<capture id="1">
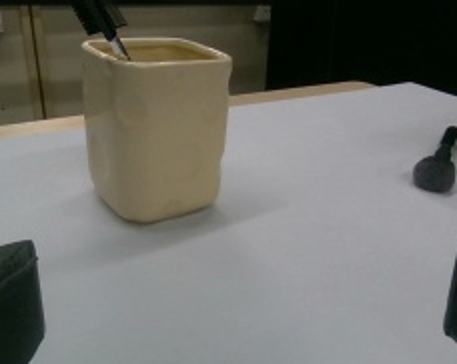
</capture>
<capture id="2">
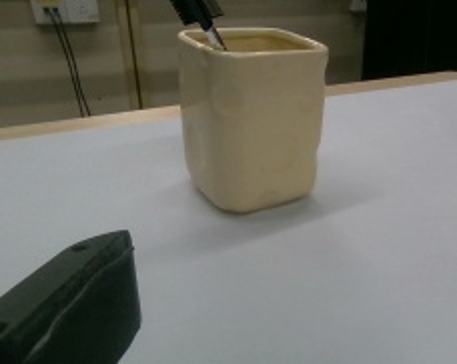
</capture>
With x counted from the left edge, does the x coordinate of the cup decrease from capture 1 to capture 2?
no

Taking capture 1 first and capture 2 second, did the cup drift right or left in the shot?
right

